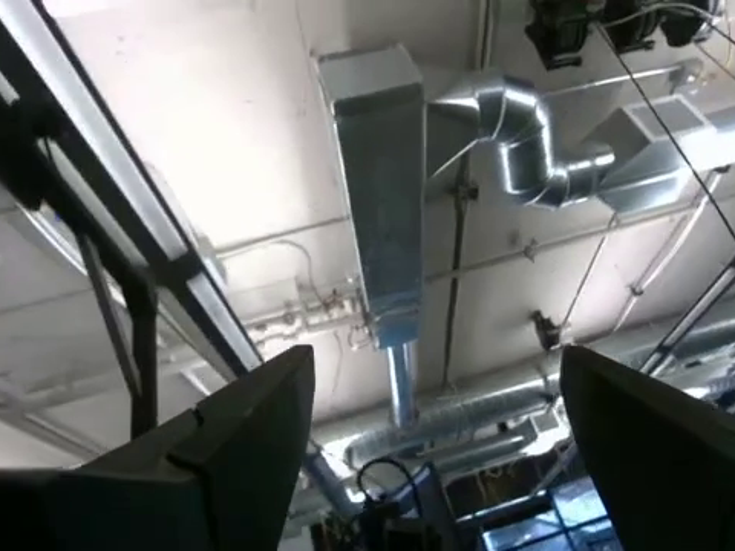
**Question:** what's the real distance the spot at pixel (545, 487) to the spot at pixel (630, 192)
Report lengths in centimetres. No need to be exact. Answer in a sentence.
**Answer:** The straight-line distance between the spot at pixel (545, 487) and the spot at pixel (630, 192) is 326 cm.

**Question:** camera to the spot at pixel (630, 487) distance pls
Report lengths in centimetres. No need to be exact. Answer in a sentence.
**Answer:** The spot at pixel (630, 487) appears at a camera distance of 8 cm.

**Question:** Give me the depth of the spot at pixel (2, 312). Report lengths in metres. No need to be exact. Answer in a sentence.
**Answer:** From the lens, the spot at pixel (2, 312) is about 2.06 m away.

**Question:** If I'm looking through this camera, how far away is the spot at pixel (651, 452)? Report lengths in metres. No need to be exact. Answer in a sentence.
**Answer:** The spot at pixel (651, 452) appears at a camera distance of 0.07 m.

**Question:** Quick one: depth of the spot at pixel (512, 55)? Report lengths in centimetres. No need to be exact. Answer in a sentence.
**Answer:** The distance between the lens and the spot at pixel (512, 55) is 179 cm.

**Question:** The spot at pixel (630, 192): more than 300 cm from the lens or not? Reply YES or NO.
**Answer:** NO

